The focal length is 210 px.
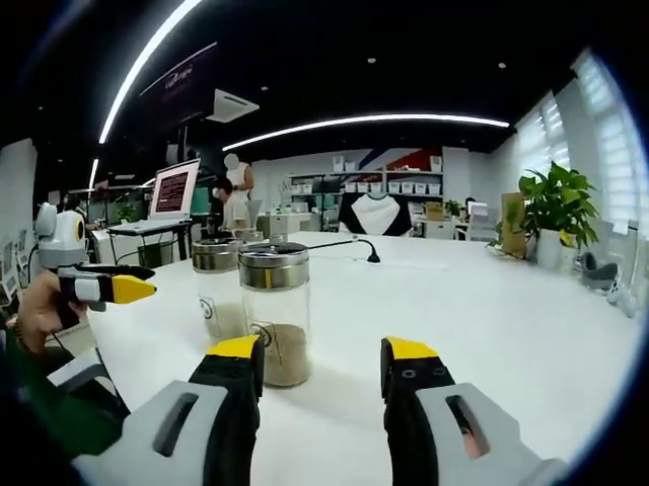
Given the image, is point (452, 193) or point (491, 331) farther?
point (452, 193)

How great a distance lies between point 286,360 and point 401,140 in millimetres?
5546

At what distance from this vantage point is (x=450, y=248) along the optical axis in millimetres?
783

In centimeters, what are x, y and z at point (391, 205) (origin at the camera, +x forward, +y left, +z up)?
(134.4, -45.7, 25.2)

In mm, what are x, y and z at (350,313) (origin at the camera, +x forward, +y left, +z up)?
(300, -41, -103)

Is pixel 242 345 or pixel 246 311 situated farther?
pixel 246 311

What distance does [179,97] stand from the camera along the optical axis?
551 millimetres

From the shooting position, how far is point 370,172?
16.463 ft

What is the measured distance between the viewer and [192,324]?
24.3cm

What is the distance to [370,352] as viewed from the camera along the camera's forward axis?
20.5 centimetres

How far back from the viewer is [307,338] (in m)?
0.161

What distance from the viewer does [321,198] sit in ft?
13.317

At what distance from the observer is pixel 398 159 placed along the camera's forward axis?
4.720 m

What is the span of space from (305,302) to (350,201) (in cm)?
129.8

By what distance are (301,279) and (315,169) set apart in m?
5.653

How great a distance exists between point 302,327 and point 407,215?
1.300 m

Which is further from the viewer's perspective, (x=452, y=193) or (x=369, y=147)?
(x=369, y=147)

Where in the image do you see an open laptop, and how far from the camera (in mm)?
(172, 187), 724 mm

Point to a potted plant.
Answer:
[553, 203]
